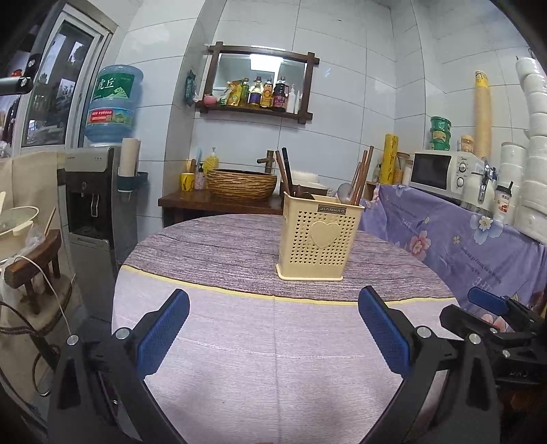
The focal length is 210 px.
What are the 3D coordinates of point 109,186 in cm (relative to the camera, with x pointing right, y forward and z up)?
(-69.2, 67.2, 17.9)

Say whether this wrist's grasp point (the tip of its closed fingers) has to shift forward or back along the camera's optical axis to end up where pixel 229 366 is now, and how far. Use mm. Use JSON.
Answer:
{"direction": "forward", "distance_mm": 57}

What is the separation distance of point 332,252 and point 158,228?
0.967 metres

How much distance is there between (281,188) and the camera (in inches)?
38.76

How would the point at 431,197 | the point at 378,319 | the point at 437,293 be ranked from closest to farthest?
the point at 378,319 < the point at 437,293 < the point at 431,197

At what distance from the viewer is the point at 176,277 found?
333mm

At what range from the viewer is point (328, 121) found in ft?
4.242

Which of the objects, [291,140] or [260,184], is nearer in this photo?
[260,184]

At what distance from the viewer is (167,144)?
894mm

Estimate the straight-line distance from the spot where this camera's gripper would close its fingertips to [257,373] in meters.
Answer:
0.132

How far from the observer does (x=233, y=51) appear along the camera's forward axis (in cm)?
104.3

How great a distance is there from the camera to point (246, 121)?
125.0cm

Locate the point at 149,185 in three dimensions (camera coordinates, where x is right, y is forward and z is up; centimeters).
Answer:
(-64.4, 93.3, 22.8)

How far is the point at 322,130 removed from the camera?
131.2 centimetres

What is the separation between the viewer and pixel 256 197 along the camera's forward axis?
1.028m

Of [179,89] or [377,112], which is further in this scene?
[377,112]

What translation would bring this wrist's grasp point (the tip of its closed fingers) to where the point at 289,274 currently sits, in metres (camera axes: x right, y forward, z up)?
(0.029, 0.254, -0.049)

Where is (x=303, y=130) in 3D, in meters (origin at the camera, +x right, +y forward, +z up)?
(0.202, 1.303, 0.669)

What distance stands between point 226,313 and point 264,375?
0.113 m

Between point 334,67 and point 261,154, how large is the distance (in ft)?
2.925

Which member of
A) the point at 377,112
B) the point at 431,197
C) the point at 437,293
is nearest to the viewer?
the point at 437,293

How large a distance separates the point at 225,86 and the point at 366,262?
1.380 meters

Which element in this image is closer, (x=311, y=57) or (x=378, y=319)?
(x=378, y=319)

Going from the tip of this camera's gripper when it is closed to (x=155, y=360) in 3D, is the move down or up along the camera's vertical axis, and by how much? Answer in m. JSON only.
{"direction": "down", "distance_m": 0.020}

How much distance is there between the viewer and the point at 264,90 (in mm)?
1121

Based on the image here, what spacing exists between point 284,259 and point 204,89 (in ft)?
4.382

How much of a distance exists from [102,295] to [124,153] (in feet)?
2.357
